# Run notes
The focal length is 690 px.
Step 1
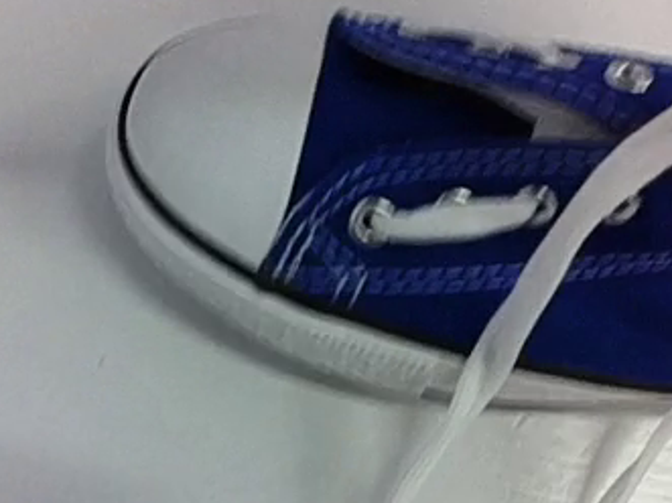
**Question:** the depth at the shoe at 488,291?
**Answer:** around 14.6 centimetres

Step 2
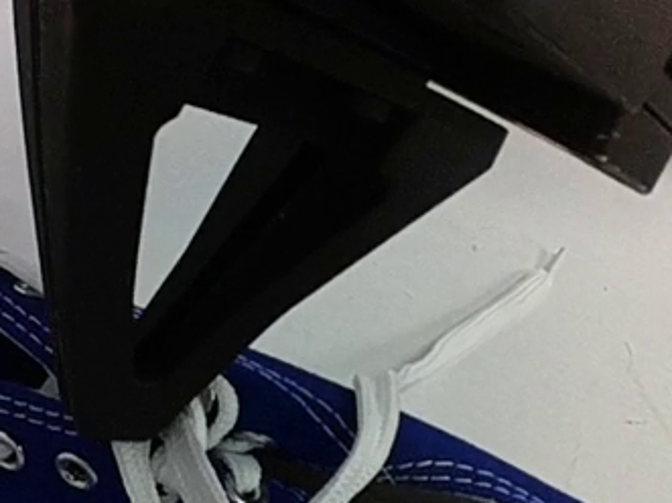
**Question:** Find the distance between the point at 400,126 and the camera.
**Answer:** around 9.0 centimetres

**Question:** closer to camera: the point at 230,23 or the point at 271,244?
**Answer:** the point at 230,23

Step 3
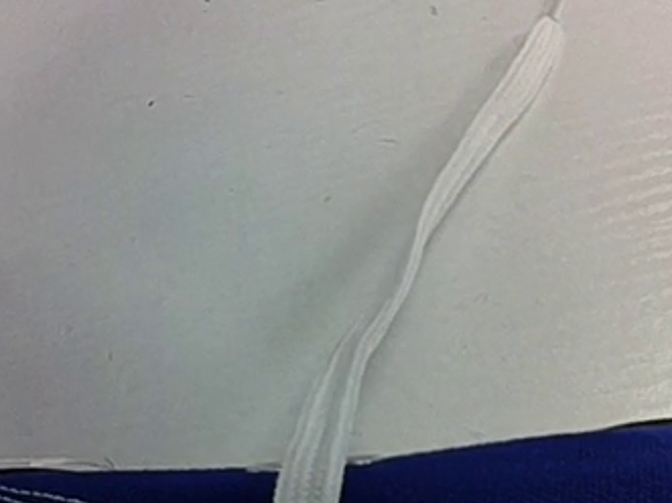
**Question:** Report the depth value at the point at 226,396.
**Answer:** around 16.6 centimetres

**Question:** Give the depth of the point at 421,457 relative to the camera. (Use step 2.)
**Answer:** around 12.8 centimetres

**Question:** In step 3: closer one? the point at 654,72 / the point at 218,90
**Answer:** the point at 654,72

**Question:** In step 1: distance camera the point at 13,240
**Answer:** around 19.2 centimetres

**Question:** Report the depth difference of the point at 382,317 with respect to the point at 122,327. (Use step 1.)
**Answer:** around -3.3 centimetres

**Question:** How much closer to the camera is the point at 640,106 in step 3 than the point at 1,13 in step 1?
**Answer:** 7.0 centimetres

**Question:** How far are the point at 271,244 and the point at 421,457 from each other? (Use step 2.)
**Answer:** around 5.4 centimetres

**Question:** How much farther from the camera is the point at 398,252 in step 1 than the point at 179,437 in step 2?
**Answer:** 3.2 centimetres

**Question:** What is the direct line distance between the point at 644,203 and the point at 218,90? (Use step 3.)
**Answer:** around 12.4 centimetres

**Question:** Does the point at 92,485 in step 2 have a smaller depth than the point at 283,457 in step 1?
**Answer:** yes

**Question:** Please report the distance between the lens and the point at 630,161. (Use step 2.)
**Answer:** around 7.4 centimetres

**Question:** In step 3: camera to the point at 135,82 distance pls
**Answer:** around 21.7 centimetres

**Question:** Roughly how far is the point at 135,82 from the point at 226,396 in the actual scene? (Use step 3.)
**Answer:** around 11.2 centimetres

